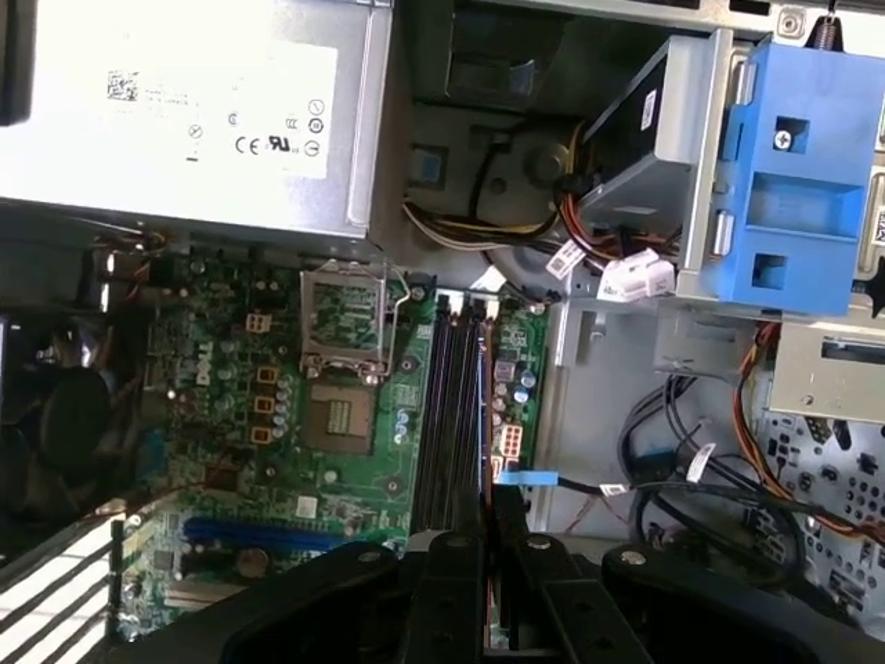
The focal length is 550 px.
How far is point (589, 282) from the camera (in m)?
0.332
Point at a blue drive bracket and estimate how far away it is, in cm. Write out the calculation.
Position in the image: (799, 134)
Edges: (773, 307), (814, 51)
Span in pixels = √((814 - 773)² + (307 - 51)²) = 259 px
True span ≈ 8.1 cm
Distance = focal length · true span / span in pixels = 550 · 8.1 / 259 = 17.2 cm
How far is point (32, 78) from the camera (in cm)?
17.8
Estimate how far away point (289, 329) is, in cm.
32.7
